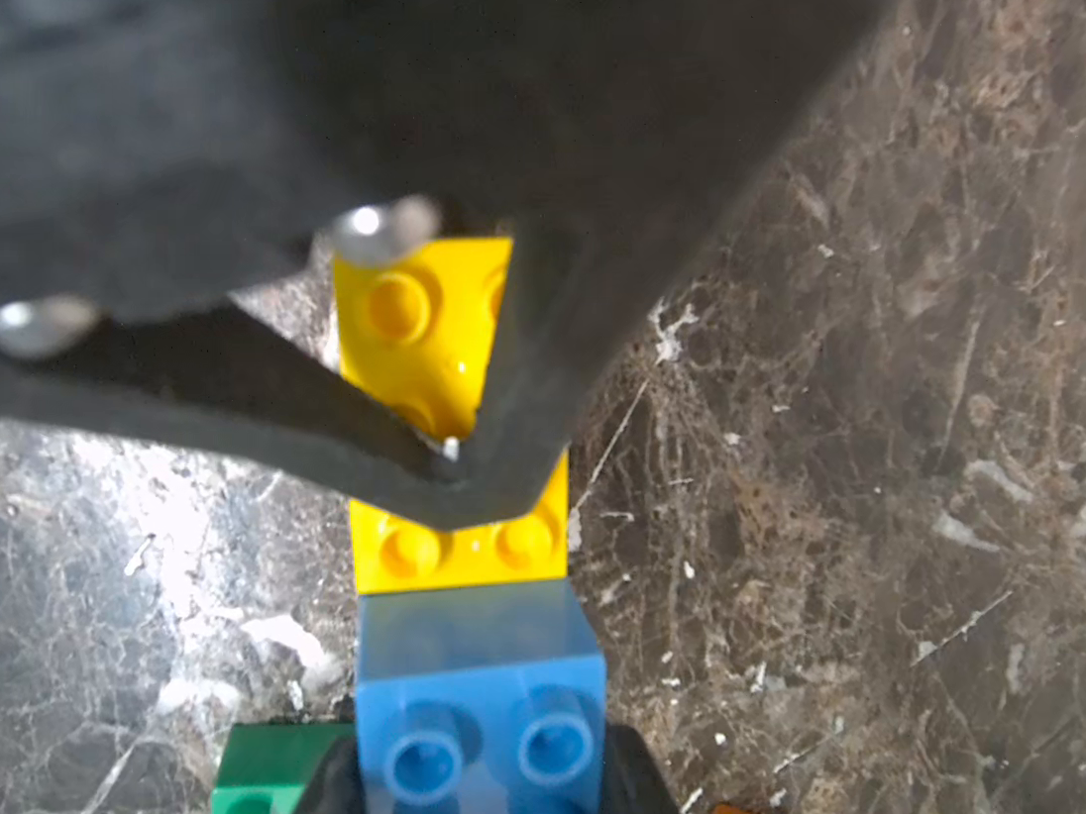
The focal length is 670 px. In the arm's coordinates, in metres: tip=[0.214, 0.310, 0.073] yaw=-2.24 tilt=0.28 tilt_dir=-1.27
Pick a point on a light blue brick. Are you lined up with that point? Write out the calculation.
Light blue brick: pixel (482, 666)
Where the gripper would land: (486, 772)
Error right in the picture ≈ -0.002 m
Error up in the picture ≈ 0.020 m
Picture right, in the arm's axes = (cos(yaw), sin(yaw)) = (cos(-2.24), sin(-2.24)) = (-0.620, -0.784)
Picture up, in the arm's axes = (-sin(yaw), cos(yaw)) = (0.784, -0.620)
Move = error right * picture right + error up * picture up = -0.002 * (-0.620, -0.784) + 0.020 * (0.784, -0.620) = (0.017, -0.011) m
Target = tip + move = (0.214, 0.310) + (0.017, -0.011) = (0.231, 0.299) m
Length of the move = sqrt(0.017^2 + (-0.011)^2) = 0.02025 m
Lined up (within 0.02 m)? 0.02025 >= 0.02, so no
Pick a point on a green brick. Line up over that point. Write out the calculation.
Green brick: pixel (271, 753)
Where the gripper would land: (486, 772)
Error right in the picture ≈ -0.041 m
Error up in the picture ≈ -0.044 m (as if seen from straight overhead; perspective puts the point's pixel above the landing spot)
Picture right, in the arm's axes = (cos(yaw), sin(yaw)) = (cos(-2.24), sin(-2.24)) = (-0.620, -0.784)
Picture up, in the arm's axes = (-sin(yaw), cos(yaw)) = (0.784, -0.620)
Move = error right * picture right + error up * picture up = -0.041 * (-0.620, -0.784) + (-0.044) * (0.784, -0.620) = (-0.009, 0.059) m
Target = tip + move = (0.214, 0.310) + (-0.009, 0.059) = (0.205, 0.369) m
Length of the move = sqrt((-0.009)^2 + 0.059^2) = 0.060 m
Lined up to begin with (within 0.02 m)? 0.060 >= 0.02, so no
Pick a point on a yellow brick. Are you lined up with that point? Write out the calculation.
Yellow brick: pixel (416, 311)
Where the gripper would land: (486, 772)
Error right in the picture ≈ -0.008 m
Error up in the picture ≈ 0.060 m
Picture right, in the arm's axes = (cos(yaw), sin(yaw)) = (cos(-2.24), sin(-2.24)) = (-0.620, -0.784)
Picture up, in the arm's axes = (-sin(yaw), cos(yaw)) = (0.784, -0.620)
Move = error right * picture right + error up * picture up = -0.008 * (-0.620, -0.784) + 0.060 * (0.784, -0.620) = (0.052, -0.031) m
Target = tip + move = (0.214, 0.310) + (0.052, -0.031) = (0.266, 0.279) m
Length of the move = sqrt(0.052^2 + (-0.031)^2) = 0.061 m
Lined up (within 0.02 m)? 0.061 >= 0.02, so no
